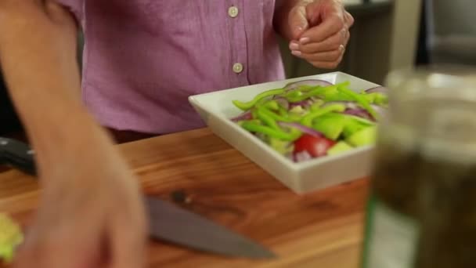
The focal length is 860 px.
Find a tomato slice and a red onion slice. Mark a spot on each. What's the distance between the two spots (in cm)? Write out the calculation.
Tomato slice: pixel (313, 145), depth ≈ 102.5 cm
Red onion slice: pixel (307, 83), depth ≈ 124.8 cm
Gap across the image ≈ 8.7 cm
Depth gap = 124.8 - 102.5 = 22.3 cm
Total distance = sqrt(gap across the image^2 + depth gap^2) = sqrt(8.7^2 + 22.3^2) = 23.9 cm
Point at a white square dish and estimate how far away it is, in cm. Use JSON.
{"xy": [272, 158], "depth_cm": 101.7}
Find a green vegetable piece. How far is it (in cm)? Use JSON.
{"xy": [272, 132], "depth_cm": 106.2}
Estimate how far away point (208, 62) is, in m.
1.33
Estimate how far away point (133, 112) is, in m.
1.37
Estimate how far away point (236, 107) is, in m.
1.21
